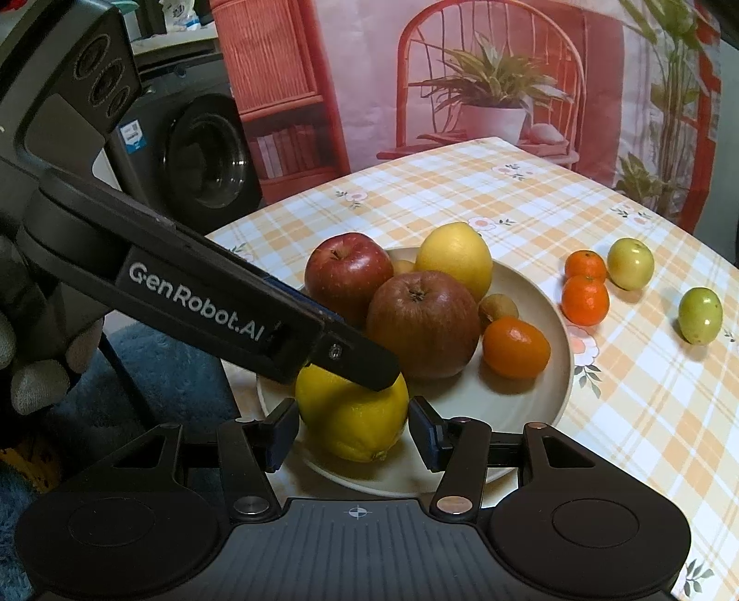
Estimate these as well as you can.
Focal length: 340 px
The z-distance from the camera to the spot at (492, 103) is 54.7 centimetres.
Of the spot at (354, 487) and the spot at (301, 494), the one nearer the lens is the spot at (354, 487).
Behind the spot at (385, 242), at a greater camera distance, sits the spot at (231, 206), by 70.9 centimetres.
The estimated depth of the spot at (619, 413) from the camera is 16.3 centimetres.
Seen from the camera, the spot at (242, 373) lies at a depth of 24.2 centimetres.
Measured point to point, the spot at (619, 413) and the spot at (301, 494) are 19.9 centimetres apart.
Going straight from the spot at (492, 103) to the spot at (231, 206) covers 84.7 centimetres.
